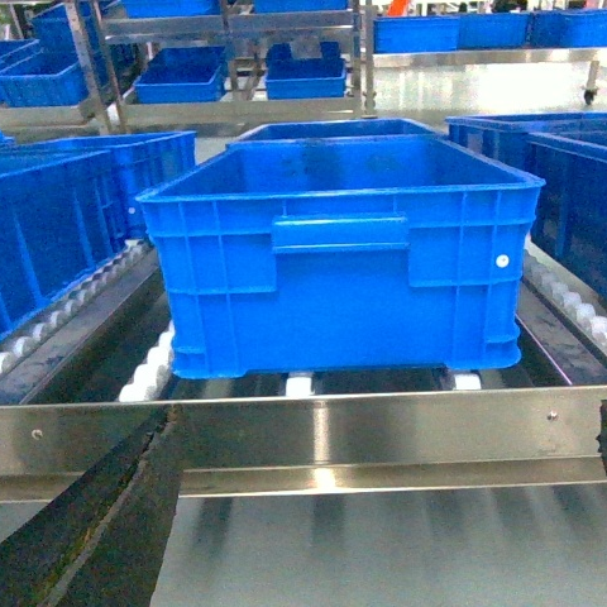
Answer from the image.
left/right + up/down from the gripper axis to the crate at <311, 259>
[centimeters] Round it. The gripper should go 3 cm left and 10 cm down.
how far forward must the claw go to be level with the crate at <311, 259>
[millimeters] 295 mm or so.
